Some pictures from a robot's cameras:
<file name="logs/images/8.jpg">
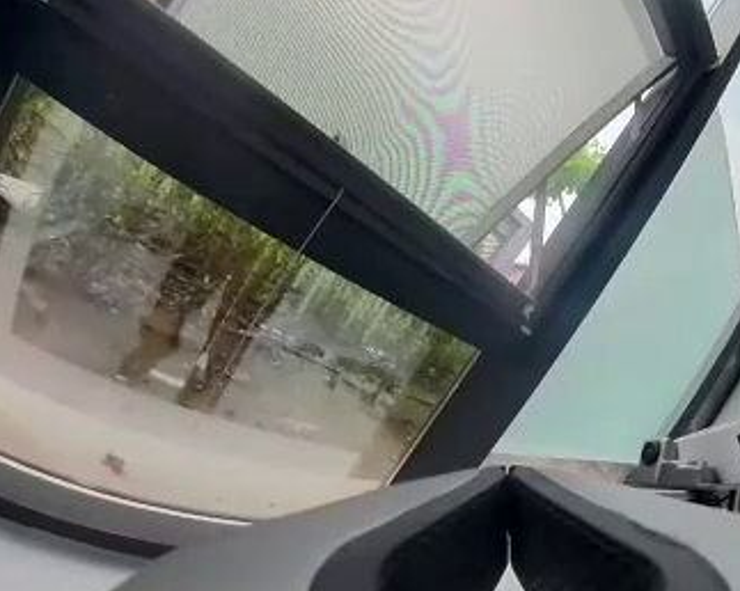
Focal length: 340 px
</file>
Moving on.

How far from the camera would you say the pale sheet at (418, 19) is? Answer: 55.8 cm
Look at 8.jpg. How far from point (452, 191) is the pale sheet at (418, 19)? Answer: 37.2 cm
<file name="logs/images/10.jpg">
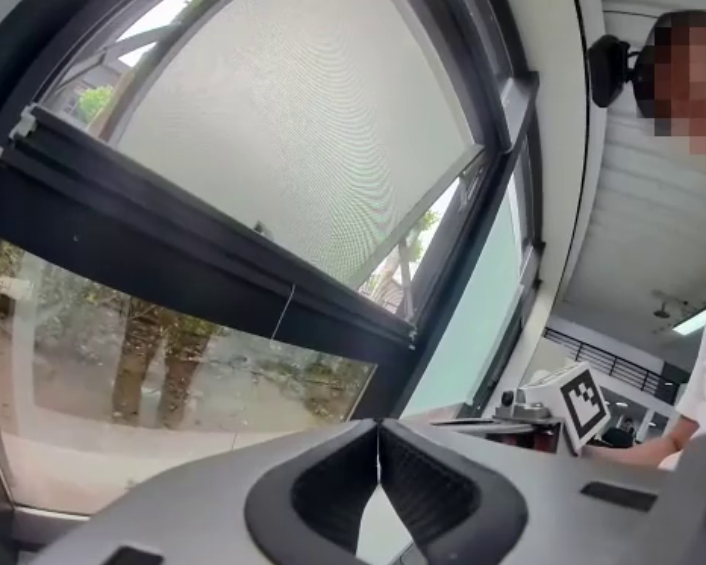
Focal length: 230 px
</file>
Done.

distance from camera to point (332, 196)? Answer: 64.1 cm
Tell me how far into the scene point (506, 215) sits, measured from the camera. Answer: 110.0 cm
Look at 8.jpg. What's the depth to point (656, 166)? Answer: 50.7 cm
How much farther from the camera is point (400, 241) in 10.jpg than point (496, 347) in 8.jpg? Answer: 19.4 cm
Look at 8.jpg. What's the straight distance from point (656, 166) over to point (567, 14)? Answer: 38.0 cm
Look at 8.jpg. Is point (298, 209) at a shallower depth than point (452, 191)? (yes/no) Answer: yes
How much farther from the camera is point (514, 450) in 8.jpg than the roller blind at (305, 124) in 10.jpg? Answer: 38.0 cm
